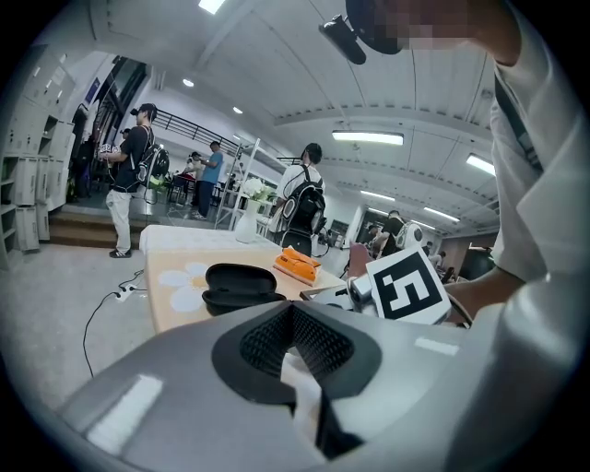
Guess how far the case near (x=240, y=281) is from the lens. (in inches)
12.4
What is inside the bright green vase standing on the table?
The vase is white, holding pale flowers
Find the distance between pixel (x=200, y=305) and the camera. (in inches)
8.5
Would you say pixel (x=218, y=218) sits under 60 in away from the camera?
No
How far into the scene is pixel (x=411, y=215), counting from the camera in inches?
164.5
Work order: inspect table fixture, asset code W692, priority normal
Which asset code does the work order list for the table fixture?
W692
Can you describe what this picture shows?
A gripper's view of a table with an open black case, an orange item and a vase, in a large room with lockers and several people.
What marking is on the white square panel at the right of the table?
A black-and-white square marker code
